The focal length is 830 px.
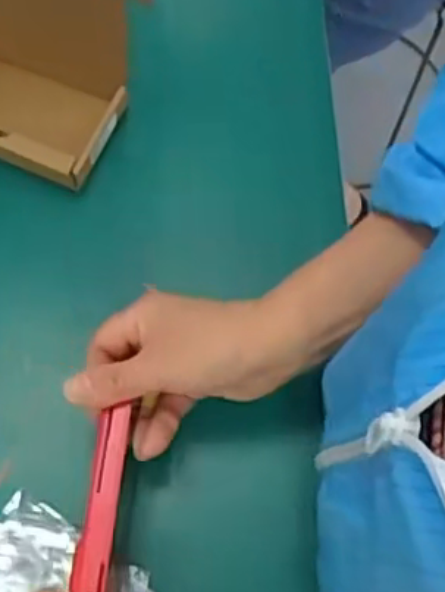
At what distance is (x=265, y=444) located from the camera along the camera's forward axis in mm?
514

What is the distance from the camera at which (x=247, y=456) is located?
512mm

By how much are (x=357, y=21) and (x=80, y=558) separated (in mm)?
794

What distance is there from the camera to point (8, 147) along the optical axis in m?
0.553

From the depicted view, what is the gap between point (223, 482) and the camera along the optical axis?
0.508m

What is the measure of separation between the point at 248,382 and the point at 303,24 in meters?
0.706

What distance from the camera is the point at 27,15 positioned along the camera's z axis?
55.0 cm

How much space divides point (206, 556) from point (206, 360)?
5.29 inches

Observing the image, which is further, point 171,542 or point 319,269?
point 171,542

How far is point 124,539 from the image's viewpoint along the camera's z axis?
0.488 metres

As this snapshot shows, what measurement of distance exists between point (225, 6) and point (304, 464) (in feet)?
2.103

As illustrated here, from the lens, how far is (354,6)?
99.5 centimetres

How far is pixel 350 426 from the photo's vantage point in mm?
342

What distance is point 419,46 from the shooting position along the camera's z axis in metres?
1.383

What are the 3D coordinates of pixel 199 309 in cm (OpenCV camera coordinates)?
(-1.3, 0.7, 44.3)

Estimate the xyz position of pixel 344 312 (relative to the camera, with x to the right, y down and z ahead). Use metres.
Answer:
(0.061, 0.008, 0.424)

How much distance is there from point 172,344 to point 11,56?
0.925 feet

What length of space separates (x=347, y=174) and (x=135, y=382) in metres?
1.172

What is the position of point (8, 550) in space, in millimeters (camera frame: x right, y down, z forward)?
(-125, 147, 482)
